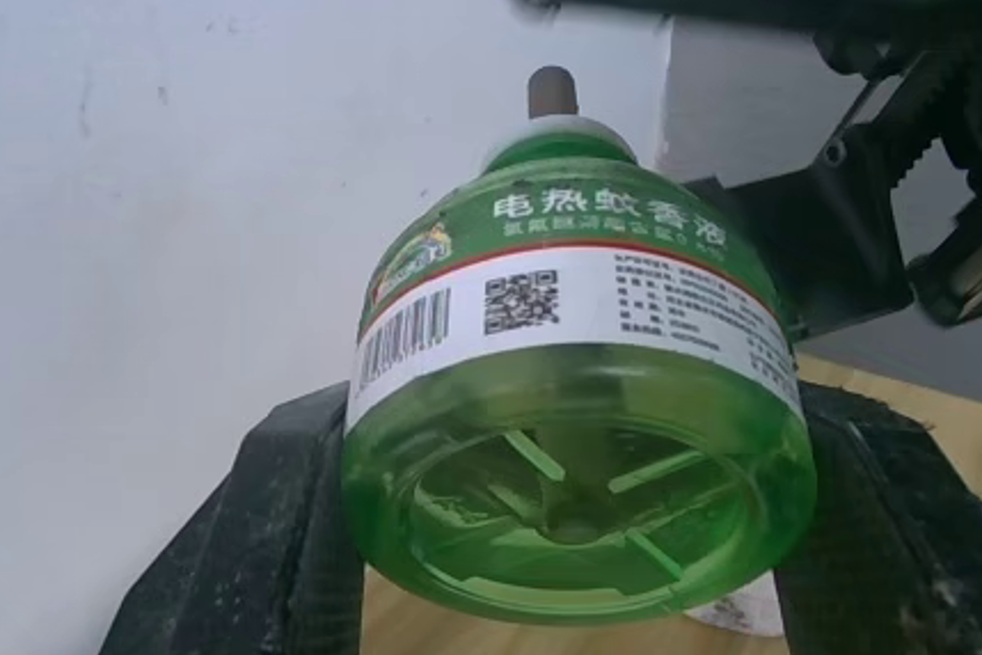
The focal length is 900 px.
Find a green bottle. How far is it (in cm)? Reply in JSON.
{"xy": [516, 429], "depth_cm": 6.9}
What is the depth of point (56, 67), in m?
0.251
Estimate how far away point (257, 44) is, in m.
0.317
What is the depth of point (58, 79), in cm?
25.3
